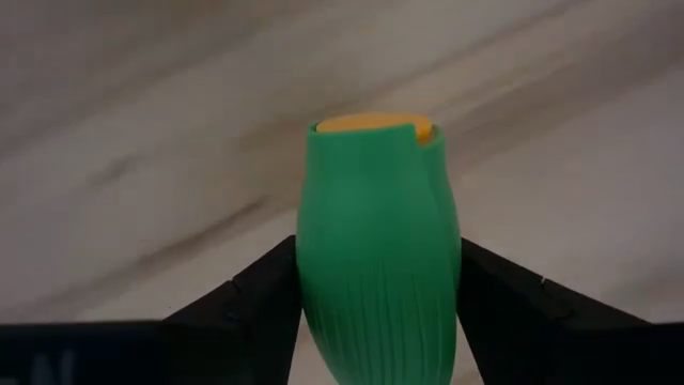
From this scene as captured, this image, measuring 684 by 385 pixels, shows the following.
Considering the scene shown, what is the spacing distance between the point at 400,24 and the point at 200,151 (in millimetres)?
102

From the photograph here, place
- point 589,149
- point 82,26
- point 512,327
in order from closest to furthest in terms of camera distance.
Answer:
point 512,327
point 82,26
point 589,149

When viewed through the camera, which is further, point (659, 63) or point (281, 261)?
point (659, 63)

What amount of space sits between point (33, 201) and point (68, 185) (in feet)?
0.050

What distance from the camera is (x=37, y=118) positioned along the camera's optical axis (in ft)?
0.438

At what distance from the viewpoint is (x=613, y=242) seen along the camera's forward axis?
20.0 cm

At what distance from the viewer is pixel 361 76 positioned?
15.2cm

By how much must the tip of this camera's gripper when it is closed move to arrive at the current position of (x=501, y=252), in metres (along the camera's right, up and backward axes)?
(0.076, -0.012, -0.078)

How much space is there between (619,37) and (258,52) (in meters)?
0.175

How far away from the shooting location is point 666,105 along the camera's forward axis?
184 millimetres

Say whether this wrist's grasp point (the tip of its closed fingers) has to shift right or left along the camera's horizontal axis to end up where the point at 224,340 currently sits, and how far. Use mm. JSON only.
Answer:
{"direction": "left", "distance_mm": 28}

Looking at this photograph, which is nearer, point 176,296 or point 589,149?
point 176,296

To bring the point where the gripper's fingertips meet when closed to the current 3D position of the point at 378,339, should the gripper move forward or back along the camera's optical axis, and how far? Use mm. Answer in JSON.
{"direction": "back", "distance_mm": 31}

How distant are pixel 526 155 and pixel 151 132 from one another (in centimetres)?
17.7

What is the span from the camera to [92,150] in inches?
5.50

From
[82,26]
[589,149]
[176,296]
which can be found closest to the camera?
[82,26]

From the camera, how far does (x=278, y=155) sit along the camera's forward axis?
154 mm

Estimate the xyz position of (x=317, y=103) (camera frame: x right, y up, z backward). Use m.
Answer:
(-0.012, 0.041, -0.152)

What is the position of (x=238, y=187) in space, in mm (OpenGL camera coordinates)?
(-47, 4, -154)

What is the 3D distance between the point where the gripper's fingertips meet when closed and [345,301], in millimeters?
33

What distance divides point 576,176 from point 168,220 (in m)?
0.207

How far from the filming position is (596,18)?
0.165m

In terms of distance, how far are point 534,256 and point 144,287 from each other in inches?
7.92

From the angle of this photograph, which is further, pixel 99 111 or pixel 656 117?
pixel 656 117

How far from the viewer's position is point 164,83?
0.455 ft

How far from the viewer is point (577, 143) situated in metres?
0.180

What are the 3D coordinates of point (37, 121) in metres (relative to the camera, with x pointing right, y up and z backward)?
(-0.120, 0.029, -0.134)
